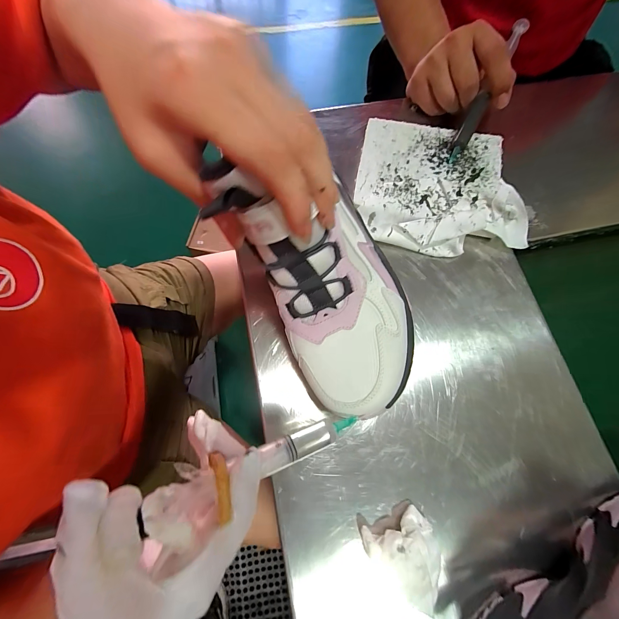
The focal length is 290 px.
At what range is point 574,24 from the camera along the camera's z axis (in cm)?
49.4

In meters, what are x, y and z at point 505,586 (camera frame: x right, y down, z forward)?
(0.152, 0.215, 0.221)

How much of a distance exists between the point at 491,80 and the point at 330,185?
11.66 inches

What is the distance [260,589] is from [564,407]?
3.156ft

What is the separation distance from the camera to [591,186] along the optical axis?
65.1cm

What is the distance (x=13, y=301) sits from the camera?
17.7cm

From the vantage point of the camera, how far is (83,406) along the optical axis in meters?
0.22

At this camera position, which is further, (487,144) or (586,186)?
(586,186)

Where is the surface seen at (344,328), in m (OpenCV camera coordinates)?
(0.025, 0.013, 0.202)

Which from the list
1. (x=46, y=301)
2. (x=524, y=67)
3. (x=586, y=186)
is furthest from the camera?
(x=586, y=186)

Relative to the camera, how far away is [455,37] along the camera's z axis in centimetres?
31.6

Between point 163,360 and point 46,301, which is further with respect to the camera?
point 163,360

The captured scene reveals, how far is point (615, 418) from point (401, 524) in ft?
1.53

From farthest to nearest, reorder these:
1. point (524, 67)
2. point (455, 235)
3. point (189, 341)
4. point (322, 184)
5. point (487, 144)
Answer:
point (524, 67), point (189, 341), point (487, 144), point (455, 235), point (322, 184)

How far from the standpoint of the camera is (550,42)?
51.6cm

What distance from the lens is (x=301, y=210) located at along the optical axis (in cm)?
14.6

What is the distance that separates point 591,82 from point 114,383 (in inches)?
32.79

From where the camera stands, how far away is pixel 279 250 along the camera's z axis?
178mm

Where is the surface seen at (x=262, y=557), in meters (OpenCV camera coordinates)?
(-0.139, 0.730, 0.840)

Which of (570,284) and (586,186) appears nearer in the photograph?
(570,284)

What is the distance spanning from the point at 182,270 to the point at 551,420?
543mm

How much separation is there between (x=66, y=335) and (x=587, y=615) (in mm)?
396

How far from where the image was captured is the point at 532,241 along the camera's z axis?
1.064 ft
